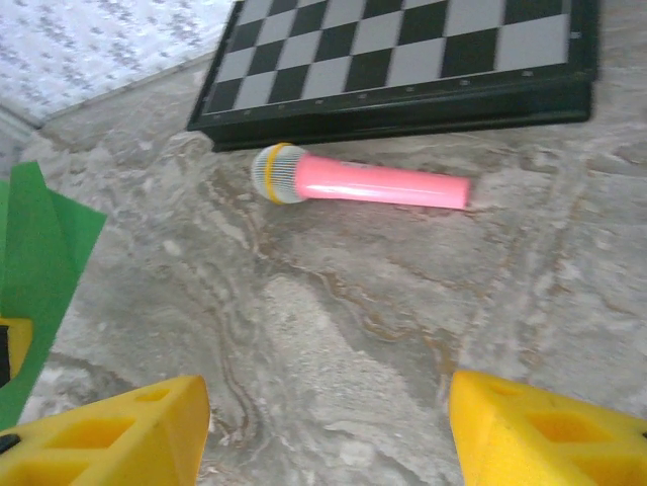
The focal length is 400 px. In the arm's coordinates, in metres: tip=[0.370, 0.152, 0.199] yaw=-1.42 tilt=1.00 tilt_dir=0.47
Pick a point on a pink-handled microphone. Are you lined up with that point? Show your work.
Pink-handled microphone: pixel (364, 182)
Spot straight below the gripper: (463, 423)
Error right in the picture ≈ -0.037 m
Error up in the picture ≈ 0.167 m
Picture right, in the arm's axes = (cos(yaw), sin(yaw)) = (cos(-1.42), sin(-1.42)) = (0.150, -0.989)
Picture up, in the arm's axes = (-sin(yaw), cos(yaw)) = (0.989, 0.150)
Move = error right × picture right + error up × picture up = -0.037 × (0.150, -0.989) + 0.167 × (0.989, 0.150) = (0.160, 0.062) m
Goal = tip + move = (0.370, 0.152) + (0.160, 0.062) = (0.530, 0.214) m
Length of the move = √(0.160² + 0.062²) = 0.172 m
Lined up (within 0.02 m)? 0.172 ≥ 0.02, so no
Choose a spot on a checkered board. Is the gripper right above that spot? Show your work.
Checkered board: pixel (404, 61)
Spot straight below the gripper: (463, 423)
Error right in the picture ≈ 0.010 m (measured in the arm's xy plane; from this camera angle, the point appears left of the landing spot)
Error up in the picture ≈ 0.257 m
Picture right, in the arm's axes = (cos(yaw), sin(yaw)) = (cos(-1.42), sin(-1.42)) = (0.150, -0.989)
Picture up, in the arm's axes = (-sin(yaw), cos(yaw)) = (0.989, 0.150)
Move = error right × picture right + error up × picture up = 0.010 × (0.150, -0.989) + 0.257 × (0.989, 0.150) = (0.256, 0.029) m
Goal = tip + move = (0.370, 0.152) + (0.256, 0.029) = (0.626, 0.181) m
Length of the move = √(0.256² + 0.029²) = 0.258 m
Lined up (within 0.02 m)? 0.258 ≥ 0.02, so no
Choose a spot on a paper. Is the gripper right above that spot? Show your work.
Paper: pixel (40, 263)
Spot straight below the gripper: (463, 423)
Error right in the picture ≈ -0.242 m
Error up in the picture ≈ 0.106 m
Picture right, in the arm's axes = (cos(yaw), sin(yaw)) = (cos(-1.42), sin(-1.42)) = (0.150, -0.989)
Picture up, in the arm's axes = (-sin(yaw), cos(yaw)) = (0.989, 0.150)
Move = error right × picture right + error up × picture up = -0.242 × (0.150, -0.989) + 0.106 × (0.989, 0.150) = (0.069, 0.255) m
Goal = tip + move = (0.370, 0.152) + (0.069, 0.255) = (0.439, 0.407) m
Length of the move = √(0.069² + 0.255²) = 0.264 m
Lined up (within 0.02 m)? 0.264 ≥ 0.02, so no
